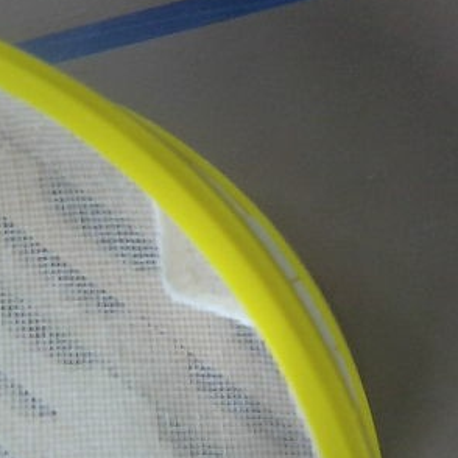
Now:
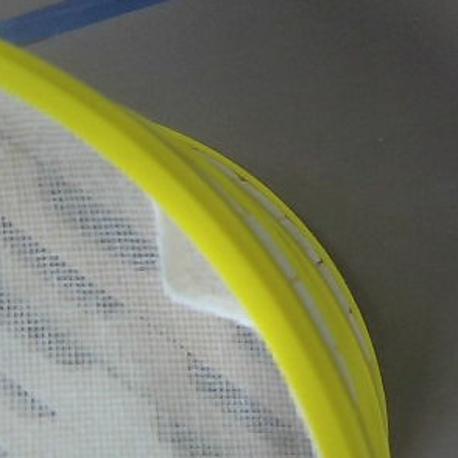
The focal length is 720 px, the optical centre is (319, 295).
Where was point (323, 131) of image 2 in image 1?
[315, 166]
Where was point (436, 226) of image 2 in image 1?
[421, 262]
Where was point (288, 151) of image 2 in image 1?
[281, 184]
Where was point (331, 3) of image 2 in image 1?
[327, 45]
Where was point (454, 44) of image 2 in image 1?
[443, 89]
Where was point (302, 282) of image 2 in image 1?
moved
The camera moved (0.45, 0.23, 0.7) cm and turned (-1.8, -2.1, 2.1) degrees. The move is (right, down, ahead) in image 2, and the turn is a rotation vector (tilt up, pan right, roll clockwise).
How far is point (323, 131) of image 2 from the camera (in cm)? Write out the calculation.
In image 1: (315, 166)
Lens distortion: small
With the camera's turn undone = (315, 166) rotated by (1.8, 2.1, -2.1) degrees = (336, 142)
Parallax in x = 336 - 323 = 13 px
Pixels from centre = 336 - 319 = 17 px
Depth = (focal length * move right - pixels from centre * move ahead) / parallax = (720 * 0.45 - 17 * 0.7) / 13 = (324 - 11.9) / 13 = 312.1 / 13 = 24.0 cm
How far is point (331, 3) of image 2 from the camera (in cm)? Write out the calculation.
In image 1: (327, 45)
Lens distortion: small
With the camera's turn undone = (327, 45) rotated by (1.8, 2.1, -2.1) degrees = (344, 19)
Parallax in y = 19 - 3 = 16 px
Pixels from centre = 19 - 295 = -276 px
Depth = (focal length * move down - pixels from centre * move ahead) / parallax = (720 * 0.23 - (-276) * 0.7) / 16 = (165.6 - (-193.2)) / 16 = 358.8 / 16 = 22.4 cm
